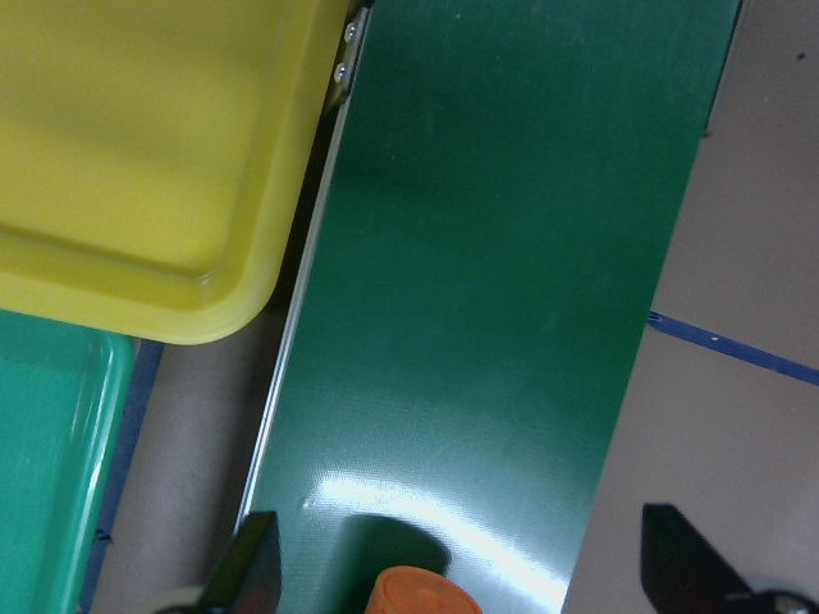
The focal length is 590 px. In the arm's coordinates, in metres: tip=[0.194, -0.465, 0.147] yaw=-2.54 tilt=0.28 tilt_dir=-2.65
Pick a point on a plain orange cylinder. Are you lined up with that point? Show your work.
Plain orange cylinder: pixel (405, 589)
Spot straight below the gripper: (388, 431)
Gap right in the image ≈ 0.003 m
Gap up in the image ≈ -0.063 m
Image right, in the arm's axes = (cos(yaw), sin(yaw)) = (cos(-2.54), sin(-2.54)) = (-0.824, -0.566)
Image up, in the arm's axes = (-sin(yaw), cos(yaw)) = (0.566, -0.824)
Move = gap right * image right + gap up * image up = 0.003 * (-0.824, -0.566) + (-0.063) * (0.566, -0.824) = (-0.038, 0.050) m
Goal = tip + move = (0.194, -0.465) + (-0.038, 0.050) = (0.156, -0.415) m
Length of the move = sqrt((-0.038)^2 + 0.050^2) = 0.063 m
Lined up (within 0.02 m)? 0.063 >= 0.02, so no
